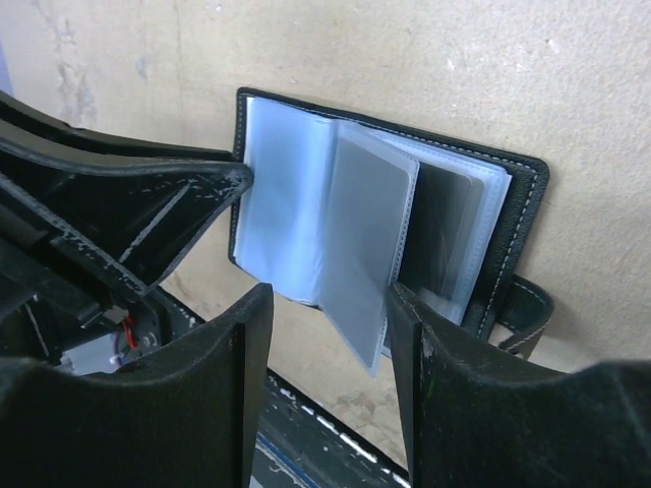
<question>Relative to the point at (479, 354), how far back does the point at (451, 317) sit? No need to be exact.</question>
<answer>7 cm</answer>
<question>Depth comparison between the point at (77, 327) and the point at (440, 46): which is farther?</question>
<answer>the point at (77, 327)</answer>
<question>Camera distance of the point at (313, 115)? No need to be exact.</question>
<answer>17 cm</answer>
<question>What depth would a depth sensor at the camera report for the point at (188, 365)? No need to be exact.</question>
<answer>7 cm</answer>
